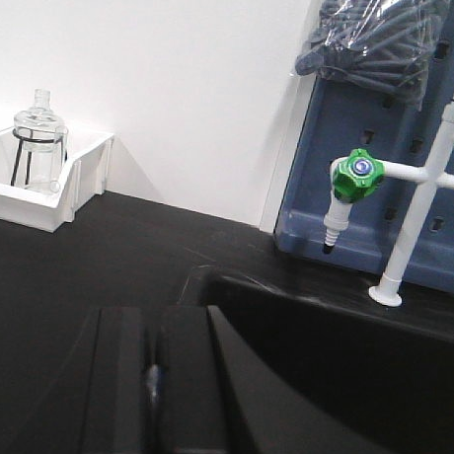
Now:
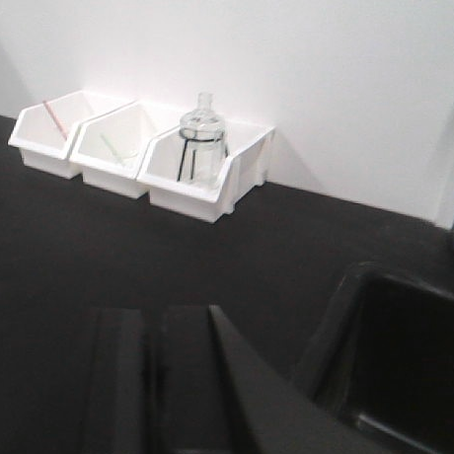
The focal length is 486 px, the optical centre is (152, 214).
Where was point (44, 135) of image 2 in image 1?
out of view
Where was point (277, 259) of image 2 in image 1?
[122, 265]
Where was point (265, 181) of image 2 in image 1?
[105, 190]
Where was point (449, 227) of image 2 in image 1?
[271, 231]
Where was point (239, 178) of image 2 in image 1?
[79, 184]
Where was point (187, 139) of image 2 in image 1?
[22, 139]
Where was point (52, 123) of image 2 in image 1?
out of view
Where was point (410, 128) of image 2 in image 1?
[237, 139]
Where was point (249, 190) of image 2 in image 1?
[89, 199]
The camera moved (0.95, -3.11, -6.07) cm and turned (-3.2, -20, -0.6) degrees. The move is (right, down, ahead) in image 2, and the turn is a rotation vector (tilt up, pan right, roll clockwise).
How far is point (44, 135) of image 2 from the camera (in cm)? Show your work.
Match in image 1: out of view, so can't triangulate
Depth ~ 103.9 cm
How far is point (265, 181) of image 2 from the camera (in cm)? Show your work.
Match in image 1: (105, 190)
Lens distortion: small
Without the rotation = (105, 190) rotated by (3.2, 20, 0.6) degrees = (278, 162)
Shift in y = 162 - 181 = -19 px
Pixels from centre = 162 - 214 = -52 px
Depth = (focal length * move down - pixels from centre * move ahead) / shift = (486 * (-3.11) - (-52) * (-6.07)) / (-19) = (-1511.46 - 315.64) / (-19) = -1827.1 / (-19) = 96.2 cm
